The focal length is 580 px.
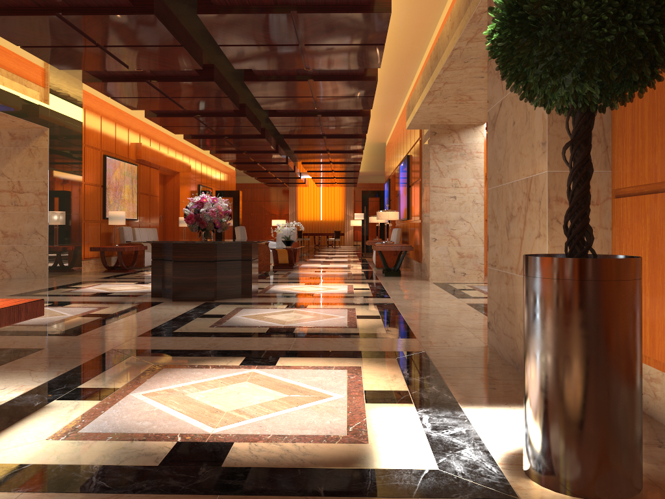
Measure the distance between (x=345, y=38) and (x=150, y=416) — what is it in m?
5.65

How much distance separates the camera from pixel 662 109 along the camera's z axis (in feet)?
8.36

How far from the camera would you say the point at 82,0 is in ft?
20.6

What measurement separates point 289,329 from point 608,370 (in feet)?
11.5

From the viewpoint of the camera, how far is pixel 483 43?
18.7 ft

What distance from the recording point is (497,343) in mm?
4105

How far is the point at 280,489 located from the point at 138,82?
8.65m

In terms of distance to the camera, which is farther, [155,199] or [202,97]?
[155,199]

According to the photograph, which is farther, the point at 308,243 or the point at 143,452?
the point at 308,243

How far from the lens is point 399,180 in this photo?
14784mm

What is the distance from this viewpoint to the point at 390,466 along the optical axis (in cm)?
213

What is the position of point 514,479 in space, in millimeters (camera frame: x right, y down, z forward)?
(640, 889, 2021)

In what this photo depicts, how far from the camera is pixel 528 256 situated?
80.6 inches

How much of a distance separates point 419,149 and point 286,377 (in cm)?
833

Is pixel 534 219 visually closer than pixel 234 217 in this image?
Yes

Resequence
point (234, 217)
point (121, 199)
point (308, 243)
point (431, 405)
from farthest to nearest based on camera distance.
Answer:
point (308, 243) → point (234, 217) → point (121, 199) → point (431, 405)

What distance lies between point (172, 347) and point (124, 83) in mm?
6477

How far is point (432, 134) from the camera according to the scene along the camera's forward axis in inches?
395

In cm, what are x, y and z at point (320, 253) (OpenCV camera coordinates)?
(-46, 104, 2199)

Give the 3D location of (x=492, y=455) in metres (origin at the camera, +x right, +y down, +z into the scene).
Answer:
(0.62, 0.89, 2.24)

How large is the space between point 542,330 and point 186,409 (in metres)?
1.75

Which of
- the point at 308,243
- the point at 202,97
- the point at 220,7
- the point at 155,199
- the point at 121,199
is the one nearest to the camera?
the point at 220,7

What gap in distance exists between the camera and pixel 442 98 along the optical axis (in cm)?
808
